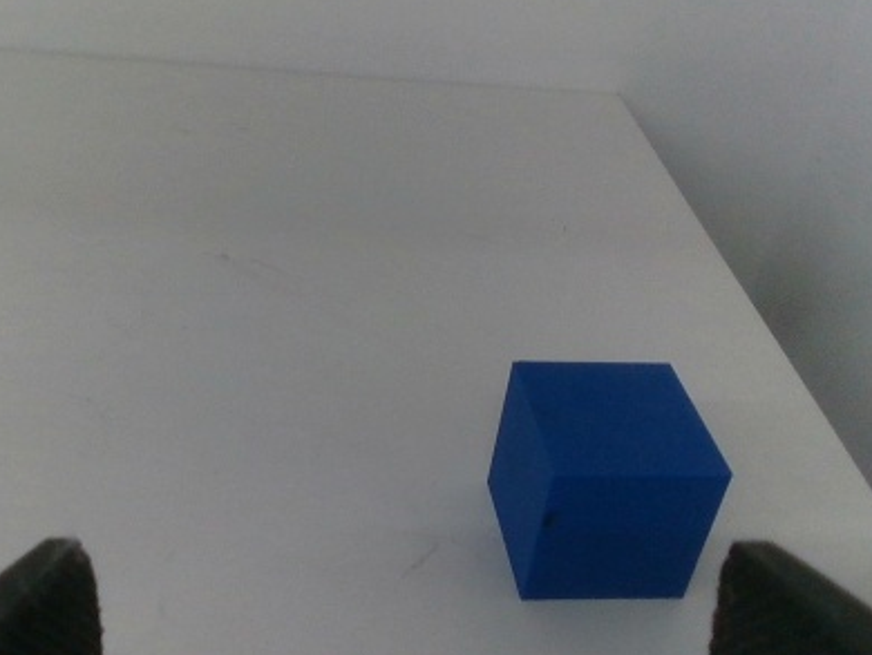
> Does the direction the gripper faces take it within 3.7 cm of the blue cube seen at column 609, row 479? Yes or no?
No.
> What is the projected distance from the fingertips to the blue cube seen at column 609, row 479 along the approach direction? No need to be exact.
14 cm forward.
